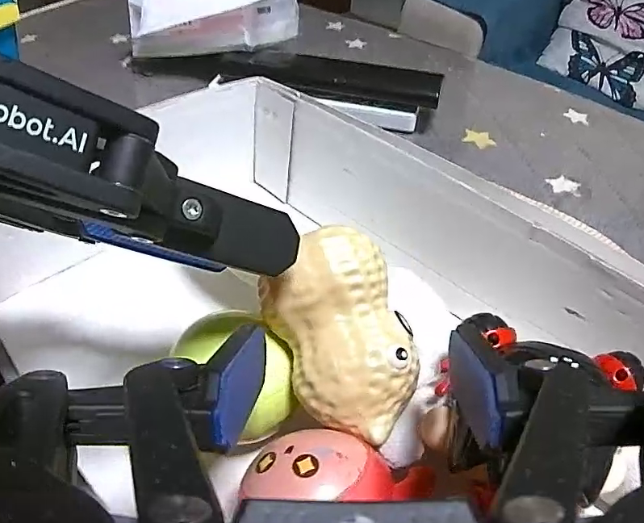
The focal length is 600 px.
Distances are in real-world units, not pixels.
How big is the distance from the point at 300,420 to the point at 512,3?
1.26m

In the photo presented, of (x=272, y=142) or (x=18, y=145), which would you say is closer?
(x=18, y=145)

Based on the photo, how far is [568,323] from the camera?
231 mm

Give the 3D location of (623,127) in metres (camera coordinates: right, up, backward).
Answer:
(0.250, 0.107, -0.444)

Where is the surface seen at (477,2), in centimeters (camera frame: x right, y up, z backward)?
(32.7, 54.4, -115.2)

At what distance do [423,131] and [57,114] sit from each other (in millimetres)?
348

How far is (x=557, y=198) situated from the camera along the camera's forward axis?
36.0cm

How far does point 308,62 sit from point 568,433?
38.9 cm

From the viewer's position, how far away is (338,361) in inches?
7.09

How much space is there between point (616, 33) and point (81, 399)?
4.933 feet

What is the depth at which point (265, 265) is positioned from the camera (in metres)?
0.16

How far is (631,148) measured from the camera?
16.41 inches

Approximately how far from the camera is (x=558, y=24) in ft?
4.58

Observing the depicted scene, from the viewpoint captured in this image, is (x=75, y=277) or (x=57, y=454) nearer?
(x=57, y=454)

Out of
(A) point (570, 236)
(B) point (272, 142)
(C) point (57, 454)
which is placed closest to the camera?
(C) point (57, 454)

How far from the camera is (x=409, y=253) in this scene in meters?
0.28

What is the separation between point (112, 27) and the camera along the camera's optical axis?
0.56m
